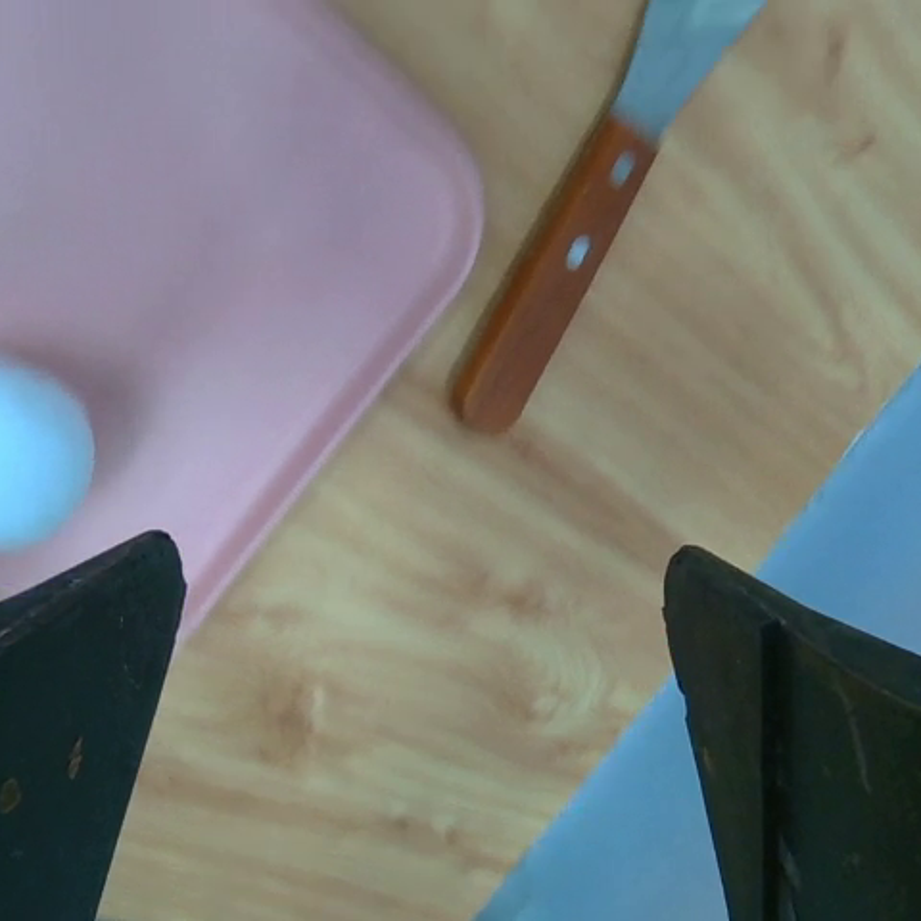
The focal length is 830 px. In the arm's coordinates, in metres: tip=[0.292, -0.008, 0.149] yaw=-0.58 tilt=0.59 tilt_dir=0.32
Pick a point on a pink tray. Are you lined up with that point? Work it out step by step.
Pink tray: pixel (141, 190)
Spot straight below the gripper: (275, 352)
Error right in the picture ≈ -0.033 m
Error up in the picture ≈ 0.052 m
Picture right, in the arm's axes = (cos(yaw), sin(yaw)) = (cos(-0.58), sin(-0.58)) = (0.836, -0.548)
Picture up, in the arm's axes = (-sin(yaw), cos(yaw)) = (0.548, 0.836)
Move = error right × picture right + error up × picture up = -0.033 × (0.836, -0.548) + 0.052 × (0.548, 0.836) = (0.001, 0.062) m
Goal = tip + move = (0.292, -0.008) + (0.001, 0.062) = (0.293, 0.054) m
Length of the move = √(0.001² + 0.062²) = 0.062 m
Lined up (within 0.02 m)? 0.062 ≥ 0.02, so no
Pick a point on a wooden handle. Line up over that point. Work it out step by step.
Wooden handle: pixel (559, 259)
Spot straight below the gripper: (275, 352)
Error right in the picture ≈ 0.094 m
Error up in the picture ≈ 0.024 m
Picture right, in the arm's axes = (cos(yaw), sin(yaw)) = (cos(-0.58), sin(-0.58)) = (0.836, -0.548)
Picture up, in the arm's axes = (-sin(yaw), cos(yaw)) = (0.548, 0.836)
Move = error right × picture right + error up × picture up = 0.094 × (0.836, -0.548) + 0.024 × (0.548, 0.836) = (0.092, -0.031) m
Goal = tip + move = (0.292, -0.008) + (0.092, -0.031) = (0.384, -0.039) m
Length of the move = √(0.092² + (-0.031)²) = 0.097 m
Lined up already (within 0.02 m)? 0.097 ≥ 0.02, so no
